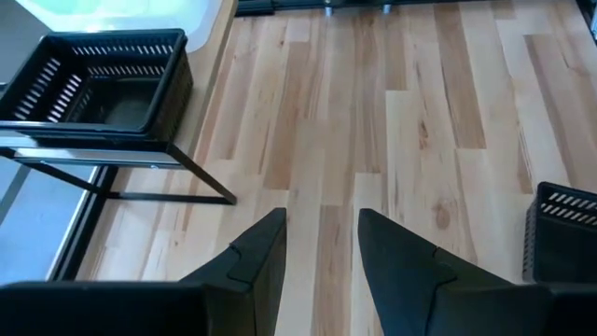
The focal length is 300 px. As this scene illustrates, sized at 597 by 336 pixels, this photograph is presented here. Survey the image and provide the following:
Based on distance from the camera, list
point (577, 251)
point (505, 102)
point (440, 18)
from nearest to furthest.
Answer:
1. point (577, 251)
2. point (505, 102)
3. point (440, 18)

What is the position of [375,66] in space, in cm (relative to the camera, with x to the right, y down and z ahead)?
(12.3, -17.0, 49.4)

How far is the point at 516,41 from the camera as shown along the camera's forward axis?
0.478 m

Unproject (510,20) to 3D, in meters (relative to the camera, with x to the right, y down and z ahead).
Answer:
(0.351, -0.251, 0.499)

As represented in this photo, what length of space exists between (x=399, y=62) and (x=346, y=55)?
0.290 feet

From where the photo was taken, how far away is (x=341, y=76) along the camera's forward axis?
1.620 feet

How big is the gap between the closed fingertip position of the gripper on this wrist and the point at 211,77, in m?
0.276

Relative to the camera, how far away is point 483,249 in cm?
35.1

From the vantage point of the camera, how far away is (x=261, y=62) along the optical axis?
0.532 metres

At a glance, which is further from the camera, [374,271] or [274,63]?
[274,63]

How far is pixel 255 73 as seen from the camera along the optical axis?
1.710ft

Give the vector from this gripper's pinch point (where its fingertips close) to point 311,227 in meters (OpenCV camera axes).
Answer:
(0.003, 0.054, 0.280)

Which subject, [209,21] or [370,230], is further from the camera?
[209,21]

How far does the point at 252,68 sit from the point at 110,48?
256 mm

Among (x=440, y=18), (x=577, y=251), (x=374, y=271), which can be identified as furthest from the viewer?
(x=440, y=18)

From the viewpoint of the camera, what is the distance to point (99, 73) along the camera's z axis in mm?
332

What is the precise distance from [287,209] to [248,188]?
0.216 feet

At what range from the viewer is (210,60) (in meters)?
0.340

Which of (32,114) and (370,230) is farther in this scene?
(32,114)

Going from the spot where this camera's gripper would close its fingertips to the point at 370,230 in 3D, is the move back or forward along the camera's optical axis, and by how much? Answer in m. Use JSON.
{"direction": "back", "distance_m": 0.019}

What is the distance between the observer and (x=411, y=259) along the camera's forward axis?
69 millimetres

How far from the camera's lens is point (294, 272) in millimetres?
368

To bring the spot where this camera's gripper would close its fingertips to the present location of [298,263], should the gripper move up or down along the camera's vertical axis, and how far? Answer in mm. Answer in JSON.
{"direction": "down", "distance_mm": 95}

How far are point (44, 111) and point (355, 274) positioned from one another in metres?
0.372

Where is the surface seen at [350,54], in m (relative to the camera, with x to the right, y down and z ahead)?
(0.084, -0.197, 0.512)

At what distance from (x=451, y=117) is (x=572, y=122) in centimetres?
15.5

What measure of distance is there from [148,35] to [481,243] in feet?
1.389
